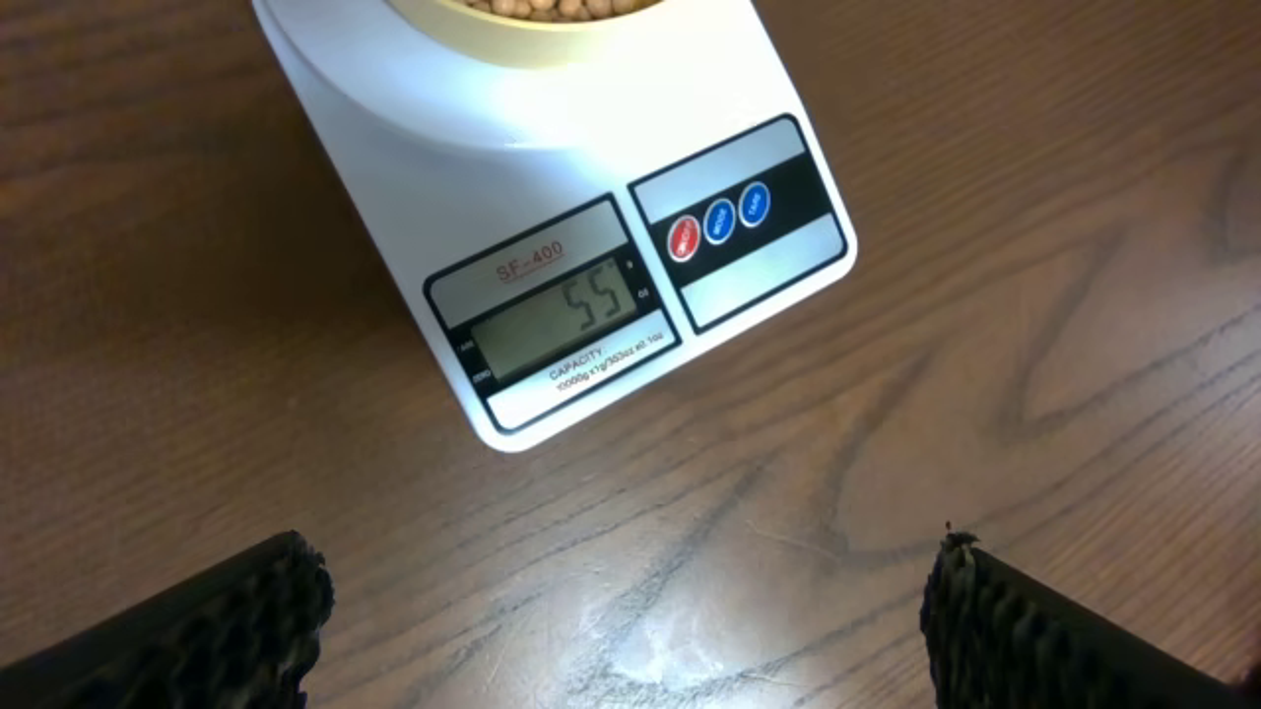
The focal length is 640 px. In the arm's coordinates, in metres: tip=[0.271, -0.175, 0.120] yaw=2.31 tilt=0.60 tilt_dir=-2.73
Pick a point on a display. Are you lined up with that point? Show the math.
Display: at (562, 316)
Going straight down, the gripper lands at: (550, 492)
Error right in the image ≈ 0.000 m
Error up in the image ≈ 0.058 m
Image right, in the arm's axes = (cos(yaw), sin(yaw)) = (cos(2.31), sin(2.31)) = (-0.674, 0.739)
Image up, in the arm's axes = (-sin(yaw), cos(yaw)) = (-0.739, -0.674)
Move = error right × image right + error up × image up = 0.000 × (-0.674, 0.739) + 0.058 × (-0.739, -0.674) = (-0.043, -0.039) m
Target = tip + move = (0.271, -0.175) + (-0.043, -0.039) = (0.228, -0.214) m
Length of the move = √((-0.043)² + (-0.039)²) = 0.058 m
Lined up (within 0.02 m)? 0.058 ≥ 0.02, so no
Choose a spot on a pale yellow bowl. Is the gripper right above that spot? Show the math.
Pale yellow bowl: at (501, 40)
Going straight down, the gripper lands at: (550, 492)
Error right in the image ≈ -0.022 m
Error up in the image ≈ 0.115 m
Image right, in the arm's axes = (cos(yaw), sin(yaw)) = (cos(2.31), sin(2.31)) = (-0.674, 0.739)
Image up, in the arm's axes = (-sin(yaw), cos(yaw)) = (-0.739, -0.674)
Move = error right × image right + error up × image up = -0.022 × (-0.674, 0.739) + 0.115 × (-0.739, -0.674) = (-0.070, -0.094) m
Target = tip + move = (0.271, -0.175) + (-0.070, -0.094) = (0.201, -0.269) m
Length of the move = √((-0.070)² + (-0.094)²) = 0.117 m
Lined up (within 0.02 m)? 0.117 ≥ 0.02, so no
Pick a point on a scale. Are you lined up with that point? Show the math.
Scale: at (597, 197)
Going straight down, the gripper lands at: (550, 492)
Error right in the image ≈ 0.010 m
Error up in the image ≈ 0.097 m
Image right, in the arm's axes = (cos(yaw), sin(yaw)) = (cos(2.31), sin(2.31)) = (-0.674, 0.739)
Image up, in the arm's axes = (-sin(yaw), cos(yaw)) = (-0.739, -0.674)
Move = error right × image right + error up × image up = 0.010 × (-0.674, 0.739) + 0.097 × (-0.739, -0.674) = (-0.078, -0.058) m
Target = tip + move = (0.271, -0.175) + (-0.078, -0.058) = (0.193, -0.233) m
Length of the move = √((-0.078)² + (-0.058)²) = 0.097 m
Lined up (within 0.02 m)? 0.097 ≥ 0.02, so no
